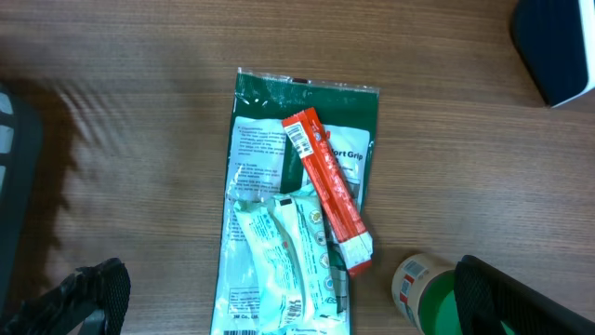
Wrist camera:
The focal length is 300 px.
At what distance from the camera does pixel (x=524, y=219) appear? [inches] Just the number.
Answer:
12.4
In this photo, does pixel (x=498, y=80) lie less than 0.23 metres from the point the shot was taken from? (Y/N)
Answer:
N
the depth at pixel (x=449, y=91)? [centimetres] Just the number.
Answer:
31.3
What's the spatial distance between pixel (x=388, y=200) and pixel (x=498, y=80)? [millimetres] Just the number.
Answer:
176
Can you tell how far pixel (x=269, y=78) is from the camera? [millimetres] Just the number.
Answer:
291
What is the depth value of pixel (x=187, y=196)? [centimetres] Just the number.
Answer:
29.1
